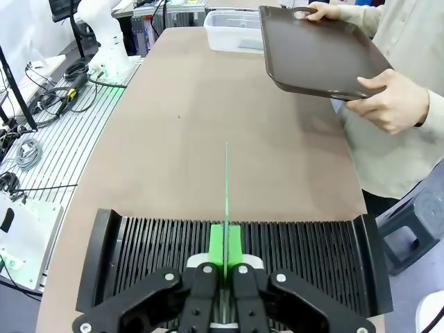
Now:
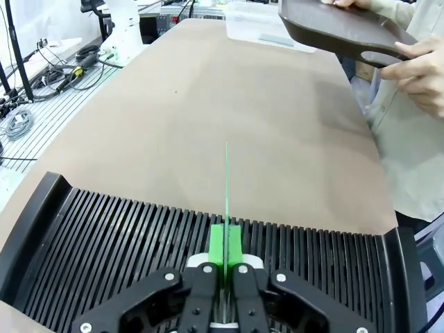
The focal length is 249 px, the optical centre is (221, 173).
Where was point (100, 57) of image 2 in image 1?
[91, 77]
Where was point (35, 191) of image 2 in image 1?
[94, 226]
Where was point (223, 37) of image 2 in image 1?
[205, 48]
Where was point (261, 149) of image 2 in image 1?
[256, 162]
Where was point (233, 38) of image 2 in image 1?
[215, 49]
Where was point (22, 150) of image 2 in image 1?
[39, 180]
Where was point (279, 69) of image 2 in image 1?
[261, 79]
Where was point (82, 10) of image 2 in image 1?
[54, 20]
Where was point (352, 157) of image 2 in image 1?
[328, 158]
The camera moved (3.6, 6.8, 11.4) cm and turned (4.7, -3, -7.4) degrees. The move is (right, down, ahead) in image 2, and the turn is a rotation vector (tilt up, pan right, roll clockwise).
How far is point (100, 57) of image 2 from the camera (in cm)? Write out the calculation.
Same point in image 1: (91, 77)
Lens distortion: too large to triangulate
Depth ≈ 83.4 cm
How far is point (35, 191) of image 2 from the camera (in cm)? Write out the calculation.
Same point in image 1: (94, 226)
Lens distortion: too large to triangulate
Depth ≈ 25.3 cm
